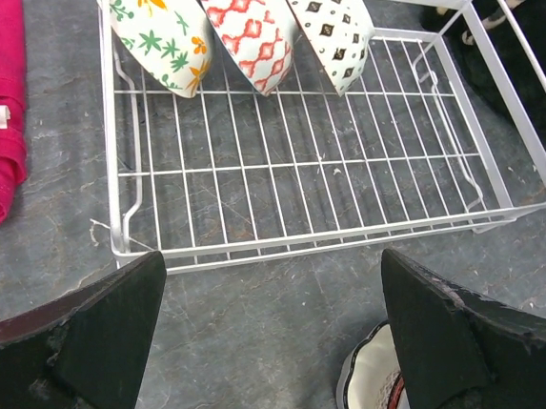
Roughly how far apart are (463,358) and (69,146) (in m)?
0.363

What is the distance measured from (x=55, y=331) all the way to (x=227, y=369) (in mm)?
260

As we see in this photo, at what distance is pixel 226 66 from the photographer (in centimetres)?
43.1

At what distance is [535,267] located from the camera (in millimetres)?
448

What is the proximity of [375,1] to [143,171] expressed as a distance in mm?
446

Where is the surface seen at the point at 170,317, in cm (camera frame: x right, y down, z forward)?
(-8.7, 9.6, 31.3)

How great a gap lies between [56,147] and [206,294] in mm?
193

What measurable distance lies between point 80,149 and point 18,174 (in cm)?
5.6

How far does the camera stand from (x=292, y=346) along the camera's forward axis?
0.331m

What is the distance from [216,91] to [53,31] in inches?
6.96

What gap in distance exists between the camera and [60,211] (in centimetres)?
32.2

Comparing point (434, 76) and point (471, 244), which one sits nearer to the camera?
point (471, 244)

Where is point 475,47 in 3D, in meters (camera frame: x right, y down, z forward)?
(0.283, -0.221, 0.517)

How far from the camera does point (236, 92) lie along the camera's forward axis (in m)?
0.418

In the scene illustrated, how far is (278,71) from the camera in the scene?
32.8 centimetres

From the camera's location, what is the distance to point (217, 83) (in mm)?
418

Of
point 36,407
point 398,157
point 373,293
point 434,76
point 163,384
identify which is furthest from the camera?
point 434,76

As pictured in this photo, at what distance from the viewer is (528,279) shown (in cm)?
43.7

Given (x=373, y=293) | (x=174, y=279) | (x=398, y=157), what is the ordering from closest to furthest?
(x=174, y=279) → (x=373, y=293) → (x=398, y=157)

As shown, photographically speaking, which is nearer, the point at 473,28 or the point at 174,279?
the point at 174,279

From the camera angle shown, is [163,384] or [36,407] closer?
[36,407]

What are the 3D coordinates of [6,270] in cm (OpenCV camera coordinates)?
(-21.2, 5.2, 29.3)

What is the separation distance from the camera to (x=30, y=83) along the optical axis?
0.359 m
